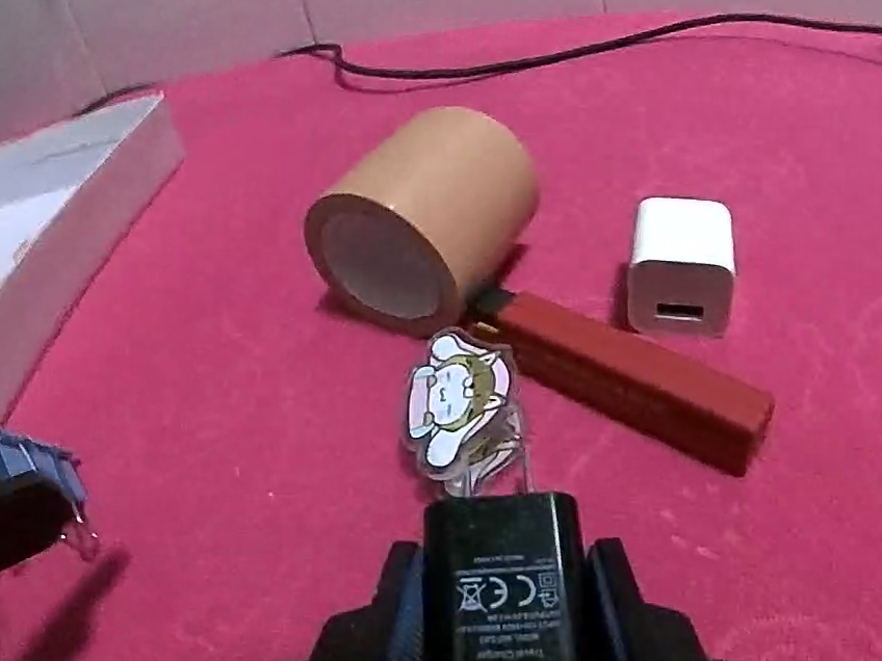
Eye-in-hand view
Moving the black charger horizontally to reach the red bar: right or left? Answer: right
In the image, to move the red bar to the white plug adapter, is the direction down or up? Answer: up
Across the image, toward the cartoon keychain, which way does the white plug adapter need to go? Left or right? Answer: left
In the frame, which way do you look from the black charger to find the cartoon keychain: down or up? Answer: up
Is the red bar less than 5 centimeters in width? Answer yes or no. Answer: Yes.
